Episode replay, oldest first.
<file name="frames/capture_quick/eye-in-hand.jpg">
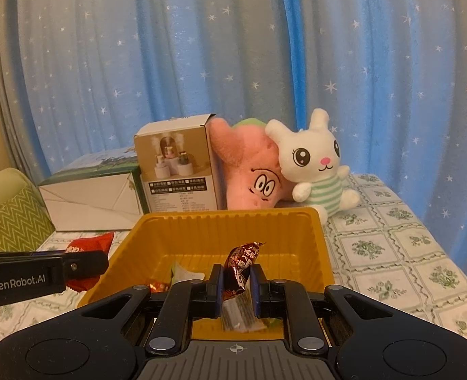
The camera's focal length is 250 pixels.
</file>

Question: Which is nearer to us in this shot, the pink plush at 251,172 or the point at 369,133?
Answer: pink plush at 251,172

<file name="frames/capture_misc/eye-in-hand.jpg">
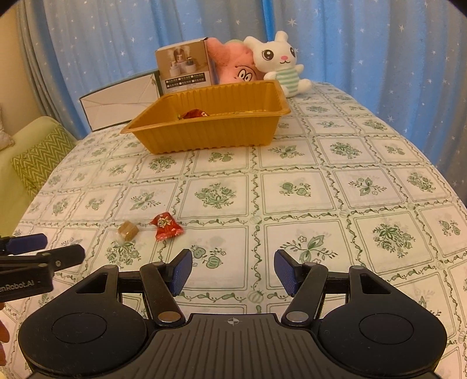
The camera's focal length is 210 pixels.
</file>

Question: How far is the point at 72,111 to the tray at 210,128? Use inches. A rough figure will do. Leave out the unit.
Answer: 53

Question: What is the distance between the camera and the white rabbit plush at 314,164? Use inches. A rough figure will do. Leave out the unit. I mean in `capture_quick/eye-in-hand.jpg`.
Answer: 15

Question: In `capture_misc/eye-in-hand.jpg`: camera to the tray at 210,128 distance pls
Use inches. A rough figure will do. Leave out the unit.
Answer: 12

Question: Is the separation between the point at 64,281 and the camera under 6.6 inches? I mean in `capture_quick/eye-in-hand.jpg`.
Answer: yes

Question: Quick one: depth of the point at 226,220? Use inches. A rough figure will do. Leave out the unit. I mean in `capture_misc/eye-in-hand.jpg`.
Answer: 10

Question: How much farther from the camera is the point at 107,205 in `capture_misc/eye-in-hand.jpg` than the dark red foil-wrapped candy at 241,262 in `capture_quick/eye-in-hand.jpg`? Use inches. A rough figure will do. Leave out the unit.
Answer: 6

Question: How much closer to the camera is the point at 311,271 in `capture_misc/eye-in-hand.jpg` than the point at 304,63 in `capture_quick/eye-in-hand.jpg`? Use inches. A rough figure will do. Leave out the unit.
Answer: 17

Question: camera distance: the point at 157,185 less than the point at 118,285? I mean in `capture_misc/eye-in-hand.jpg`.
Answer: no

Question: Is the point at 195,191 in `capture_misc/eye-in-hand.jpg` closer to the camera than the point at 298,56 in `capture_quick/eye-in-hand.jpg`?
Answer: yes

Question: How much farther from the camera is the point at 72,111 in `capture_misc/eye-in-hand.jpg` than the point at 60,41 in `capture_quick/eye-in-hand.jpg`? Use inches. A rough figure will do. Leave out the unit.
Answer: 13

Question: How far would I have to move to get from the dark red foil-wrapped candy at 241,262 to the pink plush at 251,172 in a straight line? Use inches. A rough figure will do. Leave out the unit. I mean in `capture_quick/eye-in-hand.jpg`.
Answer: 12

